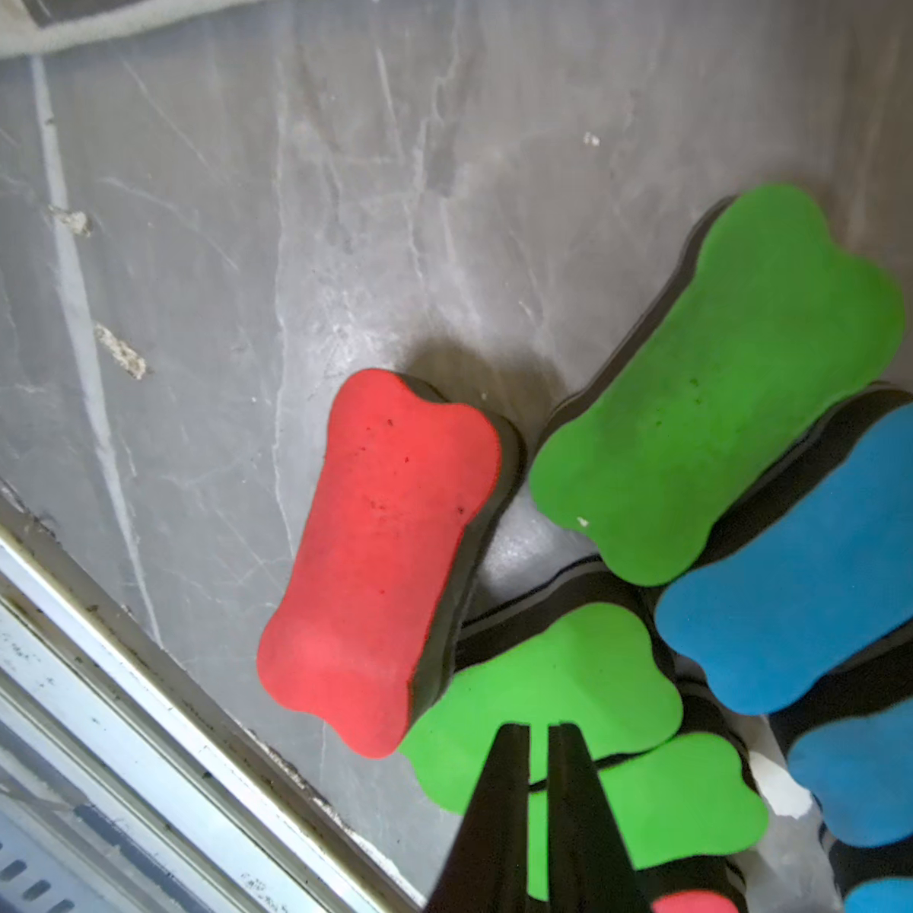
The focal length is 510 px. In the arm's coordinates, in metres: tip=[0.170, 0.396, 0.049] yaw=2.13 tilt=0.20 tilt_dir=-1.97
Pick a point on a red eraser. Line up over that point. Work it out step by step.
Red eraser: at (418, 473)
Where the gripper would land: (543, 660)
Error right in the picture ≈ -0.026 m
Error up in the picture ≈ 0.043 m
Picture right, in the arm's axes = (cos(yaw), sin(yaw)) = (cos(2.13), sin(2.13)) = (-0.531, 0.848)
Picture up, in the arm's axes = (-sin(yaw), cos(yaw)) = (-0.848, -0.531)
Move = error right × picture right + error up × picture up = -0.026 × (-0.531, 0.848) + 0.043 × (-0.848, -0.531) = (-0.023, -0.045) m
Goal = tip + move = (0.170, 0.396) + (-0.023, -0.045) = (0.147, 0.351) m
Distance to move = √((-0.023)² + (-0.045)²) = 0.051 m
Lined up before the move (within 0.02 m)? 0.051 ≥ 0.02, so no
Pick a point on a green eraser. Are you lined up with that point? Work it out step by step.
Green eraser: at (768, 331)
Where the gripper would land: (543, 660)
Error right in the picture ≈ 0.039 m
Error up in the picture ≈ 0.070 m
Picture right, in the arm's axes = (cos(yaw), sin(yaw)) = (cos(2.13), sin(2.13)) = (-0.531, 0.848)
Picture up, in the arm's axes = (-sin(yaw), cos(yaw)) = (-0.848, -0.531)
Move = error right × picture right + error up × picture up = 0.039 × (-0.531, 0.848) + 0.070 × (-0.848, -0.531) = (-0.080, -0.004) m
Goal = tip + move = (0.170, 0.396) + (-0.080, -0.004) = (0.090, 0.392) m
Distance to move = √((-0.080)² + (-0.004)²) = 0.080 m
Lined up (within 0.02 m)? 0.080 ≥ 0.02, so no
